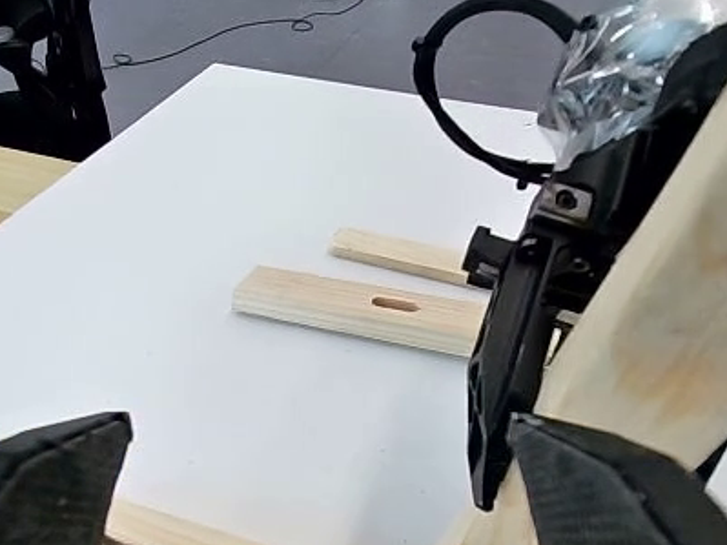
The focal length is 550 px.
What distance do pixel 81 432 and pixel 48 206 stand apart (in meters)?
0.487

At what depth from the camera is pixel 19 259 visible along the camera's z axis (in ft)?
1.422

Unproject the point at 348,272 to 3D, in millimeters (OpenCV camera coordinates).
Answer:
(-11, 1, 439)

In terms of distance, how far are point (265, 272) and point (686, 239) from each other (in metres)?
0.318

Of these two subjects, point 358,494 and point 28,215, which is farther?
point 28,215

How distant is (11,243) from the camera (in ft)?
1.470

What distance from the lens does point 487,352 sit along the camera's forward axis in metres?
0.167

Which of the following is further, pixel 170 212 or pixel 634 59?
pixel 170 212

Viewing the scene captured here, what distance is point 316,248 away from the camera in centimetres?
46.0

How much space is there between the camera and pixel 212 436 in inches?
12.24

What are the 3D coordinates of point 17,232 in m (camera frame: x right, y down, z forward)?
(-0.294, -0.035, 0.460)

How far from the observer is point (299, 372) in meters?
0.353

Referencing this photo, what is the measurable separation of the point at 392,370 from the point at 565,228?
0.637ft

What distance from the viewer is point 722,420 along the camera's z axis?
132 millimetres

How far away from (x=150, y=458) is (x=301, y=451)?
8.9cm

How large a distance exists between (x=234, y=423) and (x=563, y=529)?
0.270 meters

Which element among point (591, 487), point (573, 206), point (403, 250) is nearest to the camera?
point (591, 487)

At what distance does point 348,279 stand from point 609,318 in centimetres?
27.8

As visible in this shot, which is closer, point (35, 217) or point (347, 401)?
point (347, 401)

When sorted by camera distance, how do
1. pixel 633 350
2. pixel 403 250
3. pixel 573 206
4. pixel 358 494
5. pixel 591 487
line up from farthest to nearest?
1. pixel 403 250
2. pixel 358 494
3. pixel 573 206
4. pixel 633 350
5. pixel 591 487

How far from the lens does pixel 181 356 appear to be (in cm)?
36.1

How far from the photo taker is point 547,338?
0.168 m

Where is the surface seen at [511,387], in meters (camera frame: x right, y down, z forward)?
(0.041, 0.032, 0.156)
